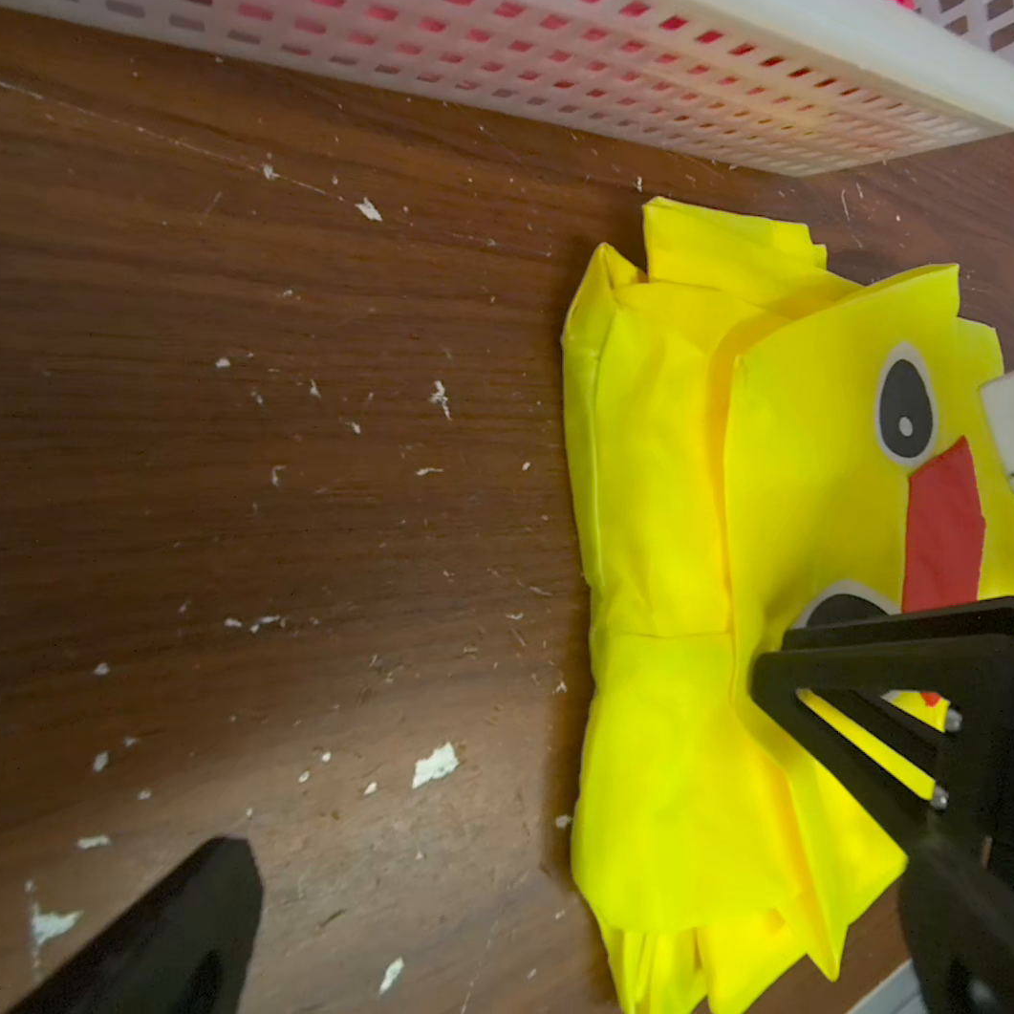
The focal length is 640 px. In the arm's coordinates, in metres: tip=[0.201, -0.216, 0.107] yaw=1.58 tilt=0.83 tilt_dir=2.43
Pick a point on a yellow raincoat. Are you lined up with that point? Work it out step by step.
Yellow raincoat: pixel (769, 395)
Where the gripper would land if it went straight down: (377, 720)
Error right in the image ≈ 0.122 m
Error up in the image ≈ 0.092 m
Image right, in the arm's axes = (cos(yaw), sin(yaw)) = (cos(1.58), sin(1.58)) = (-0.009, 1.000)
Image up, in the arm's axes = (-sin(yaw), cos(yaw)) = (-1.000, -0.009)
Move = error right × image right + error up × image up = 0.122 × (-0.009, 1.000) + 0.092 × (-1.000, -0.009) = (-0.093, 0.121) m
New position = tip + move = (0.201, -0.216) + (-0.093, 0.121) = (0.108, -0.095) m
Length of the move = √((-0.093)² + 0.121²) = 0.153 m
Lined up (within 0.02 m)? 0.153 ≥ 0.02, so no
